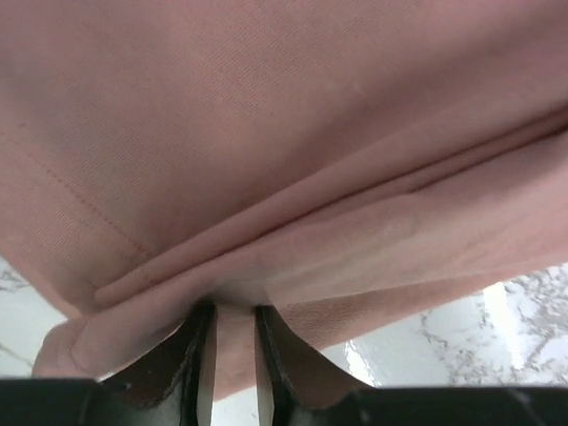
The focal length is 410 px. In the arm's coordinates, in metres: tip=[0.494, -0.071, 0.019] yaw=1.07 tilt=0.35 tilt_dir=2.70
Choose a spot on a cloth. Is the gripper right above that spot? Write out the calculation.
Cloth: at (350, 163)
Going straight down, the gripper lands at: (233, 305)
Gap right in the image ~ 0.035 m
Gap up in the image ~ 0.053 m
Image right, in the arm's axes = (cos(yaw), sin(yaw)) = (cos(1.07), sin(1.07)) = (0.480, 0.877)
Image up, in the arm's axes = (-sin(yaw), cos(yaw)) = (-0.877, 0.480)
Move = gap right * image right + gap up * image up = 0.035 * (0.480, 0.877) + 0.053 * (-0.877, 0.480) = (-0.030, 0.056) m
Target = tip + move = (0.494, -0.071) + (-0.030, 0.056) = (0.464, -0.015) m
Distance to move = sqrt((-0.030)**2 + 0.056**2) = 0.064 m
Lined up (within 0.02 m)? 0.064 >= 0.02, so no
